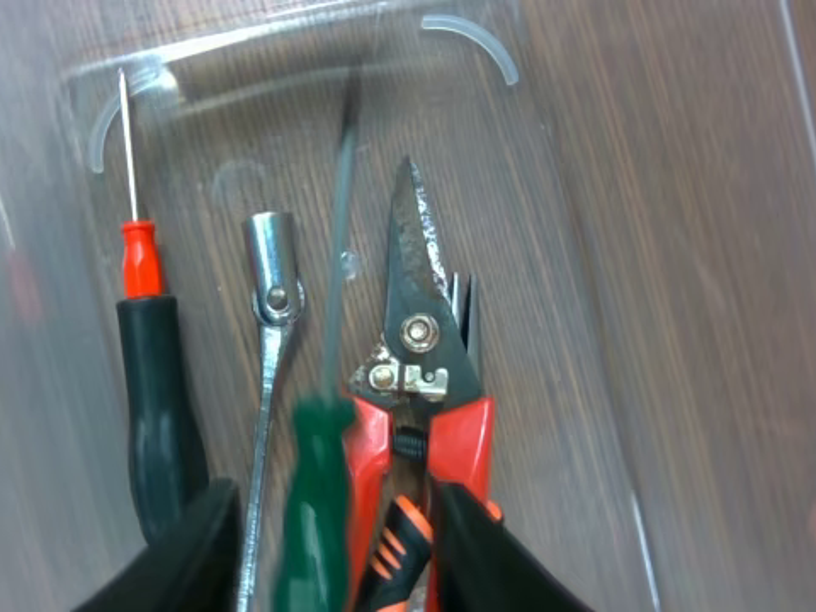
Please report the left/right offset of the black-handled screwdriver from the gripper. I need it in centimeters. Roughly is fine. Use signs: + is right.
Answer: -5
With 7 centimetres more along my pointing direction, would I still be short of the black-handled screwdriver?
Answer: No.
